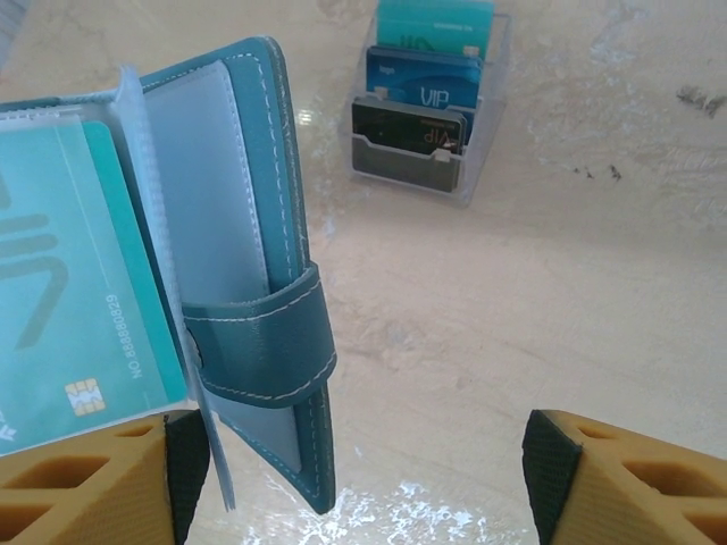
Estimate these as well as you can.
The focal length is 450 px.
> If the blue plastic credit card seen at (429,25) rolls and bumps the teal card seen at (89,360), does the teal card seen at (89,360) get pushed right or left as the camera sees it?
left
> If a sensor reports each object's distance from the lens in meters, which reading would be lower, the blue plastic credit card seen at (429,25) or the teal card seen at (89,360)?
the teal card
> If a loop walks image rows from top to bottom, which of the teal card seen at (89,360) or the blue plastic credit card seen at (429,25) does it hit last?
the teal card
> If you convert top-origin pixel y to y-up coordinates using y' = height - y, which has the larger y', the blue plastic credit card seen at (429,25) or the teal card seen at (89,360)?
the blue plastic credit card
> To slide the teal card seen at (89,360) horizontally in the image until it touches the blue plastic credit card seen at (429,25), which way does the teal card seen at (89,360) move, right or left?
right
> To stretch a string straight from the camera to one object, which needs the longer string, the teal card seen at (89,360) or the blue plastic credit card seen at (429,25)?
the blue plastic credit card
